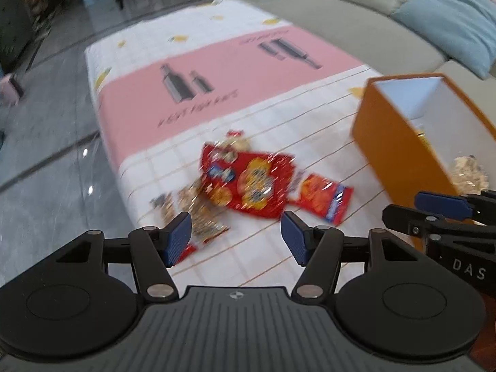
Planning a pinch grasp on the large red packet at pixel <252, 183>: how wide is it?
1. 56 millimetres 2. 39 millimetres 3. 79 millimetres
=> 3.
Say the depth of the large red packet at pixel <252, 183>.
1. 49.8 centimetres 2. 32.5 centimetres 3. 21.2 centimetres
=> 2.
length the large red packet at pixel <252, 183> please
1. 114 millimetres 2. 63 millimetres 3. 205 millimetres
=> 1.
